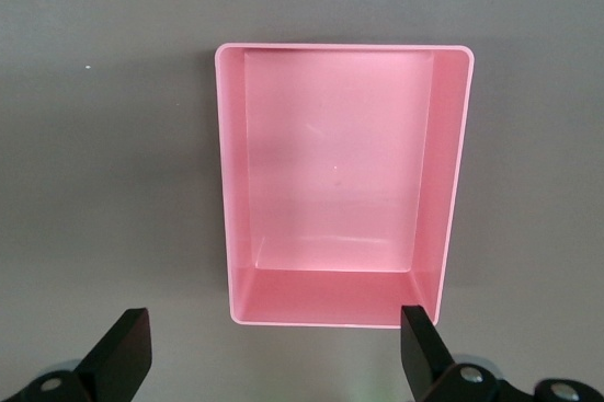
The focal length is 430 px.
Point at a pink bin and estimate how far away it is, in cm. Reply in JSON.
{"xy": [341, 135], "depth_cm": 52.0}
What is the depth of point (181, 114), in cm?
51.7
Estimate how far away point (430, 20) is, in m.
0.47
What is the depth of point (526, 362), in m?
0.63
